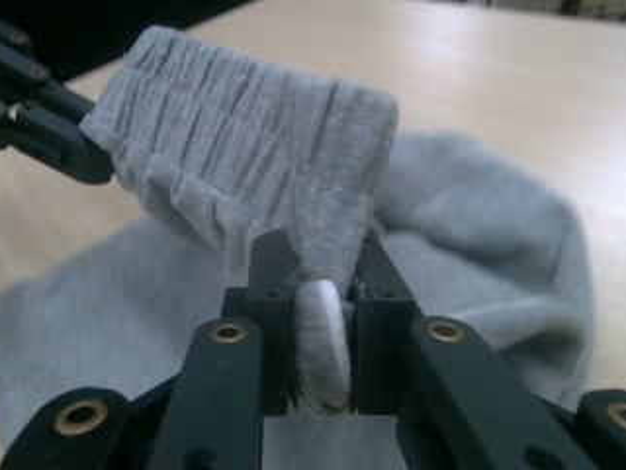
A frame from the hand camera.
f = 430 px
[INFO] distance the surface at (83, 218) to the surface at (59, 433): 0.249 meters
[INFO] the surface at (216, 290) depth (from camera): 0.212 meters
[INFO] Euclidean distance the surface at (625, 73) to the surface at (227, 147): 0.326 meters
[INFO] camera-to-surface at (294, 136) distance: 0.108 meters
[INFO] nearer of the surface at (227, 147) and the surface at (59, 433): the surface at (59, 433)
